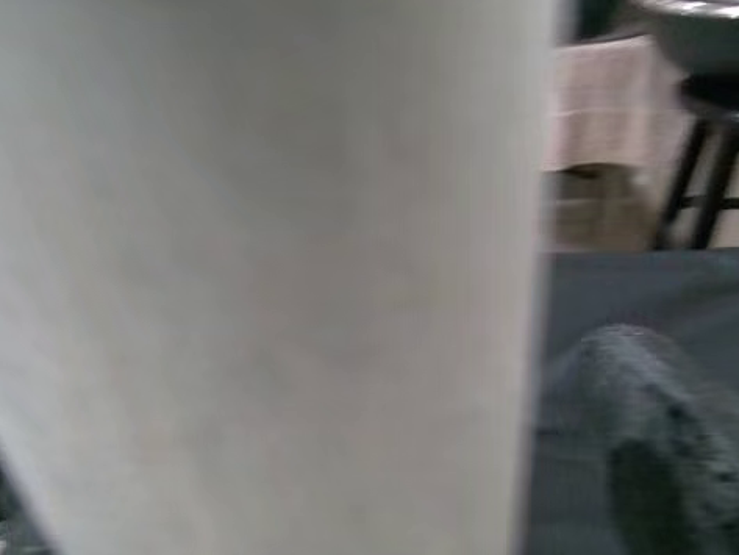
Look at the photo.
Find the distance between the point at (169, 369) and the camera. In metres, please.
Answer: 0.050 m
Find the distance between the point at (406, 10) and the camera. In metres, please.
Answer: 0.041 m
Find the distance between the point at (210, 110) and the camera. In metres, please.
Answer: 0.043 m
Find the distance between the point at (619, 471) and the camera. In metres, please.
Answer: 0.080 m
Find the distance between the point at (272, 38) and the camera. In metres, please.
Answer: 0.042 m
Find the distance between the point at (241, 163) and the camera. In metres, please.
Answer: 0.044 m
